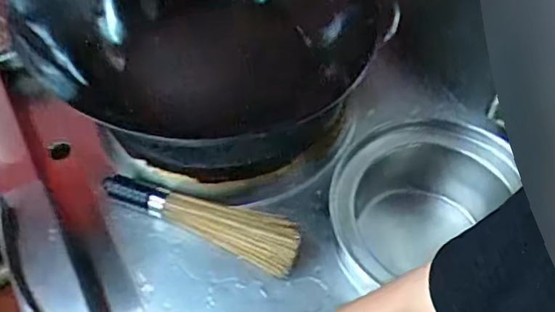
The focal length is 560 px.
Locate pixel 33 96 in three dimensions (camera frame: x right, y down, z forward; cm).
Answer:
(-44.4, -10.9, 101.4)

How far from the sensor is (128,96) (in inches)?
34.48

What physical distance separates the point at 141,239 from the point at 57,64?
0.908 ft

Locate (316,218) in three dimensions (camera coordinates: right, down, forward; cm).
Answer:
(5.8, 9.2, 82.7)

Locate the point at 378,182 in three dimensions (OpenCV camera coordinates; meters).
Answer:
(0.164, 0.043, 0.904)

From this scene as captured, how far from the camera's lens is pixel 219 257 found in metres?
0.79

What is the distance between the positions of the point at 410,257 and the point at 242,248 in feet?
0.96

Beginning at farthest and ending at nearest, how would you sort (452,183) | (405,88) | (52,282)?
(405,88) → (452,183) → (52,282)

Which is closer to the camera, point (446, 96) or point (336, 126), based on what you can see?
point (336, 126)

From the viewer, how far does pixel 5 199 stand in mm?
787

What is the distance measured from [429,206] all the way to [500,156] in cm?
17.3

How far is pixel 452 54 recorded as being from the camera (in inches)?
36.39

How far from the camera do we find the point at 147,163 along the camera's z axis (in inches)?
33.38

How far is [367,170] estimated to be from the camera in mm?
857

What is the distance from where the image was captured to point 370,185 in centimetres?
89.7

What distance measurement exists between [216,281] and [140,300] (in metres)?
0.11

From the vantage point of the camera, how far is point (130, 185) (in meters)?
0.85

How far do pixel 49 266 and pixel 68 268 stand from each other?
0.082 ft

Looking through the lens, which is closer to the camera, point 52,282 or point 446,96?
point 52,282

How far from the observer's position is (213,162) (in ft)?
2.66

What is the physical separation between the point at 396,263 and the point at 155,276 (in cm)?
38.2

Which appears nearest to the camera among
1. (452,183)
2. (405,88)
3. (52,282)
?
(52,282)

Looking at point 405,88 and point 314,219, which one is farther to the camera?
point 405,88
